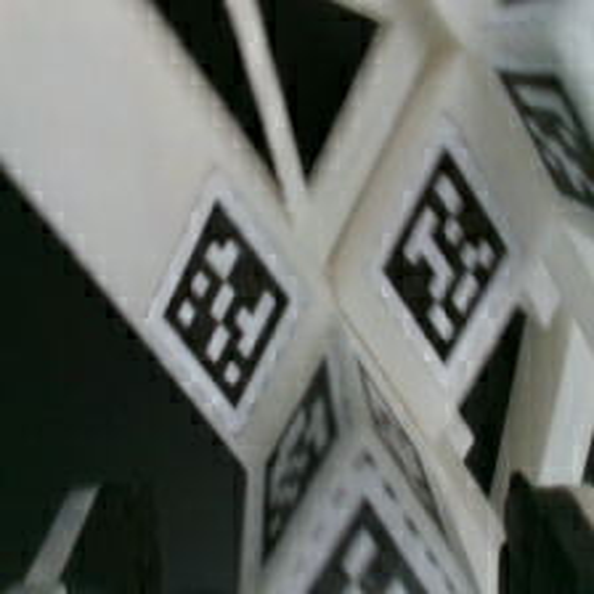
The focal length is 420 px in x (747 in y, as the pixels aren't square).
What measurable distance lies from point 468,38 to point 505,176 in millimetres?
20

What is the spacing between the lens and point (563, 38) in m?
0.062

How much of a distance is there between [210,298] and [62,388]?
0.138 meters

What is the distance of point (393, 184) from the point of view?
0.312 feet

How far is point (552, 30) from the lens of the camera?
0.063 metres

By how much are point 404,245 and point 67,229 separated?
0.074m

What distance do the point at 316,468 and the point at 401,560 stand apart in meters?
0.017

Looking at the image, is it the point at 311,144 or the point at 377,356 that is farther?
the point at 311,144

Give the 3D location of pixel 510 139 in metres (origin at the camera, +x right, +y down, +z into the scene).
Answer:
(0.047, -0.019, 0.094)

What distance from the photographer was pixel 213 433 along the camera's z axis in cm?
20.6

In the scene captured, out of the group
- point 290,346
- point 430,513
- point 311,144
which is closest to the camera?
point 430,513

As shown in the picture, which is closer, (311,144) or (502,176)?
(502,176)

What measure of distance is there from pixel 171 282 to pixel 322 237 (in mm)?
35

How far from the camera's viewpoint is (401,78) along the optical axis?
0.096m

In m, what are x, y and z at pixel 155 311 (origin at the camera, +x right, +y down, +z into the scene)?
(-0.033, 0.002, 0.094)

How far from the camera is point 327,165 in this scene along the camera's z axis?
0.329ft

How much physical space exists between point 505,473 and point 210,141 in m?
0.189

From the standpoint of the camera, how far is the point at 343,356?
3.55 inches

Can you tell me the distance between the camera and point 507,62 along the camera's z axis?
80mm

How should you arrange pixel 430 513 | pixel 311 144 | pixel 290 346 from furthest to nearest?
pixel 311 144, pixel 290 346, pixel 430 513

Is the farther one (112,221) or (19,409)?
(19,409)

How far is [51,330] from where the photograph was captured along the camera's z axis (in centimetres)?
19.0

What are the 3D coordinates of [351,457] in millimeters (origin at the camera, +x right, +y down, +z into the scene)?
(8, 15, 69)
